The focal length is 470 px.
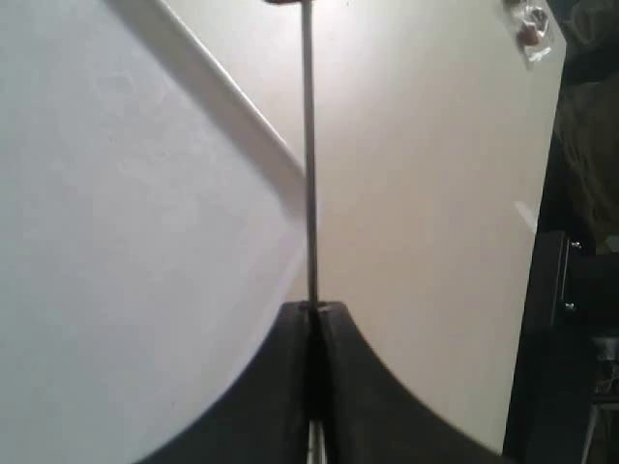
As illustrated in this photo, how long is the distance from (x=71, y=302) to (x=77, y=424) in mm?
40

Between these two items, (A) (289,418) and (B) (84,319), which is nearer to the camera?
(A) (289,418)

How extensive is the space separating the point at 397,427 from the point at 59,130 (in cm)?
16.2

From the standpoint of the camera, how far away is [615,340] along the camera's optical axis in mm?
410

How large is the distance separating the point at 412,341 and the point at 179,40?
0.706ft

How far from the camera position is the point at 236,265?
217 millimetres

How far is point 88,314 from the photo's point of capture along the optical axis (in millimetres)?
169

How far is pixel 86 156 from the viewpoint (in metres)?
0.18

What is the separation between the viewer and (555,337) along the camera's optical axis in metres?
0.39

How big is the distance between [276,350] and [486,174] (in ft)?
1.23

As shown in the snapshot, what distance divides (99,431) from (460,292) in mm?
260

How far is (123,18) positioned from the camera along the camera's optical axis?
0.20m

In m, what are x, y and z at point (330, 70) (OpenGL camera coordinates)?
(0.014, 0.088, -0.300)

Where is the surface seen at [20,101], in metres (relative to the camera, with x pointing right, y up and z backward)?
(-0.101, 0.039, -0.170)

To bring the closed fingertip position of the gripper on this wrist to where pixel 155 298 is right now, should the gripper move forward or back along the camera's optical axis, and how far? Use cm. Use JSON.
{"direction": "forward", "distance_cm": 6.8}

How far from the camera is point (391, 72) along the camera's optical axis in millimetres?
350

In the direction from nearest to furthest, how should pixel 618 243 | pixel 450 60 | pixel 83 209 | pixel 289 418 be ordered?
1. pixel 289 418
2. pixel 83 209
3. pixel 450 60
4. pixel 618 243

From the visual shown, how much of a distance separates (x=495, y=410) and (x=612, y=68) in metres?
1.04

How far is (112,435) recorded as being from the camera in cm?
16.6

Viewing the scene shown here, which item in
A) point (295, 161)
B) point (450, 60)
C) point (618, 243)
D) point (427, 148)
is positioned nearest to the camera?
point (295, 161)

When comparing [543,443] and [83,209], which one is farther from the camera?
[543,443]

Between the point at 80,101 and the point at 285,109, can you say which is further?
the point at 285,109

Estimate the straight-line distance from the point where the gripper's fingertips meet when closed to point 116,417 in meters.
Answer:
0.09

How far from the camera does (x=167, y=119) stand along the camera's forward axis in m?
0.21

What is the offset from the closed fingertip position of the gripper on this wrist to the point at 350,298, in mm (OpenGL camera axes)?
(22, -17, -146)

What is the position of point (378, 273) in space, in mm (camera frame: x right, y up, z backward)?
(43, -38, -288)

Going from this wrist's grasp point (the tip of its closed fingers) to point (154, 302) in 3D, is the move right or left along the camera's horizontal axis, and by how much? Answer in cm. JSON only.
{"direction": "left", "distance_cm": 6.2}
